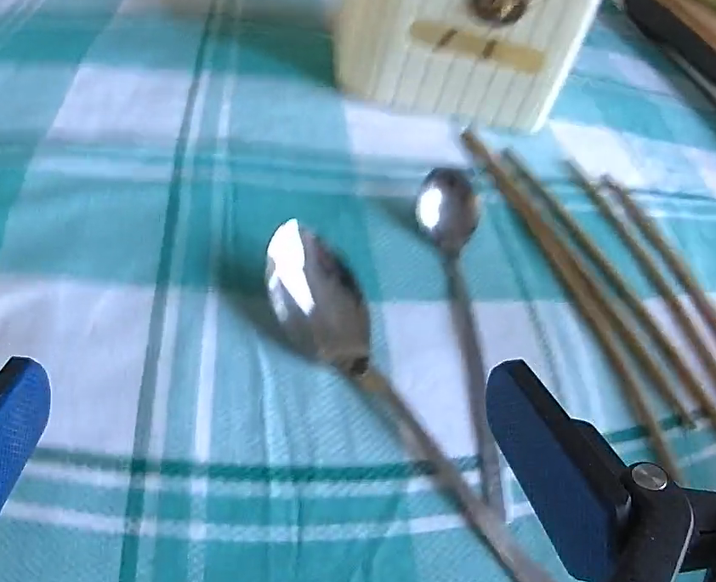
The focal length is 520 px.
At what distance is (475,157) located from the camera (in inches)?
12.79

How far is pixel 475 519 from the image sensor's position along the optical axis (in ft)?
0.612

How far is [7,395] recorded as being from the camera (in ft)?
0.276

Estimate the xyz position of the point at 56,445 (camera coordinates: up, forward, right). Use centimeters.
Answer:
(-5.9, 16.0, -10.4)

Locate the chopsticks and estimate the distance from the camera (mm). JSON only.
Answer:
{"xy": [633, 300], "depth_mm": 279}

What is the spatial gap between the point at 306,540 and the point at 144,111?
0.245 meters

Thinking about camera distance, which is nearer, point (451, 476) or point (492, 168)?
point (451, 476)

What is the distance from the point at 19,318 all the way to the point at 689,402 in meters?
0.333

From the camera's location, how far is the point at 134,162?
25.0 cm

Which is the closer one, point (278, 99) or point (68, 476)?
point (68, 476)

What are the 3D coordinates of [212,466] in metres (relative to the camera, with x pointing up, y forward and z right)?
(-0.064, 0.175, -0.049)

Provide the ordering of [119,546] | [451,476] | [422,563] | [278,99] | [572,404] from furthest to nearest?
[278,99] > [572,404] > [451,476] > [422,563] > [119,546]

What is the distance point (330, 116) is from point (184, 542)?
25.4 cm

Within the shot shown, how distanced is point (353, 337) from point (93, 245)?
0.400 ft

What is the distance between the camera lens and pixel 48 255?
20.4 cm

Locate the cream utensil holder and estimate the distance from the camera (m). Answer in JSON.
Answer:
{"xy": [469, 25], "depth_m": 0.287}

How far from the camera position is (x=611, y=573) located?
2.42 inches

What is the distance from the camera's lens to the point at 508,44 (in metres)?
0.298

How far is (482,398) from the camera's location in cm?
22.1
